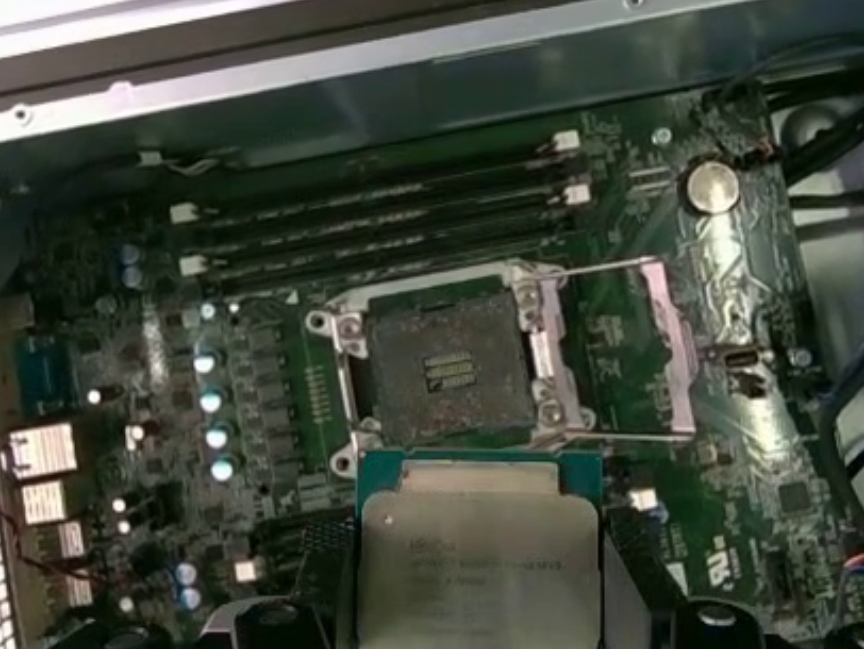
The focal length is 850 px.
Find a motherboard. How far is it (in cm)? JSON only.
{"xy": [562, 281], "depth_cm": 32.9}
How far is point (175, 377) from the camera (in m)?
0.33
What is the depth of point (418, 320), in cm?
32.7
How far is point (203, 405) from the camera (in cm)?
32.0
